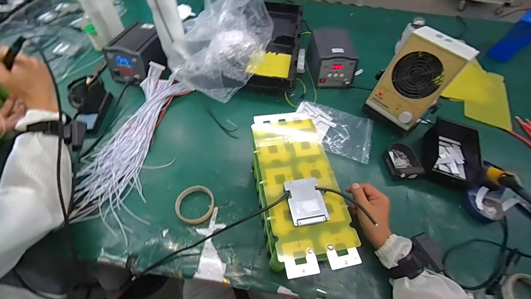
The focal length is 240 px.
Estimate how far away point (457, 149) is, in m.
0.603
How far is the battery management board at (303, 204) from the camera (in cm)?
41.1
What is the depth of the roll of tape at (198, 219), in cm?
54.0
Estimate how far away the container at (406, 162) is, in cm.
63.8
